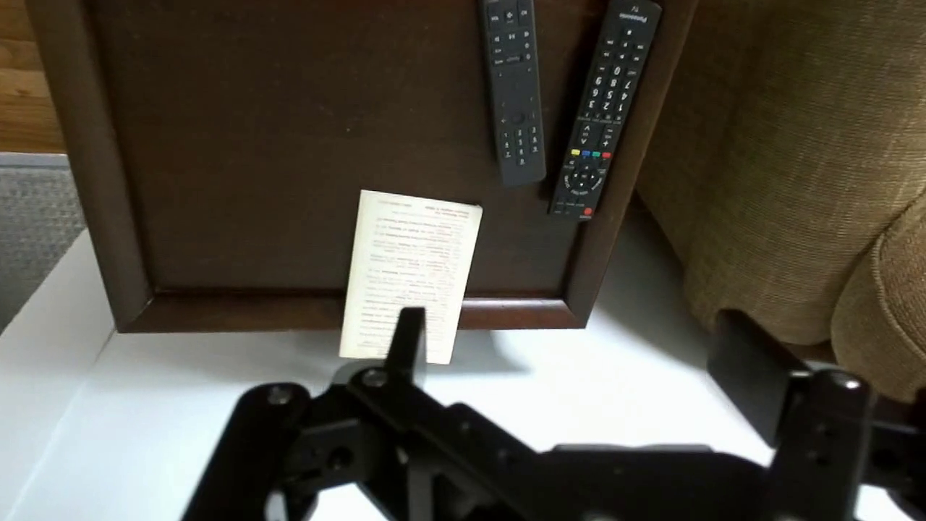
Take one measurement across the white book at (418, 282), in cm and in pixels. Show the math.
Actual span ≈ 12.3 cm
Edges: (349, 273), (465, 289)
Span in pixels = √((465 − 349)² + (289 − 273)²) = 117 px
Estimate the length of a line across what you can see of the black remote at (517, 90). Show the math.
Actual span ≈ 4.6 cm
Edges: (489, 93), (540, 89)
Span in pixels = √((540 − 489)² + (93 − 89)²) = 51 px
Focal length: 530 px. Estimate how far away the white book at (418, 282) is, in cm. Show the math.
Depth = focal length × actual span / span in pixels = 530 × 12.3 / 117 = 55.7 cm
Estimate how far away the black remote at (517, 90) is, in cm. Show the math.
Depth = focal length × actual span / span in pixels = 530 × 4.6 / 51 = 47.8 cm
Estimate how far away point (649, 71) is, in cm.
47.5
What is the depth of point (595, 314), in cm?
81.6
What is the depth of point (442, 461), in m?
0.087
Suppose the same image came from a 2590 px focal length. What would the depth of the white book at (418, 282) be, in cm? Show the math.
Depth = focal length × actual span / span in pixels = 2590 × 12.3 / 117 = 272.3 cm
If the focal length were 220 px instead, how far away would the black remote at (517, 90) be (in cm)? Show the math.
Depth = focal length × actual span / span in pixels = 220 × 4.6 / 51 = 19.8 cm
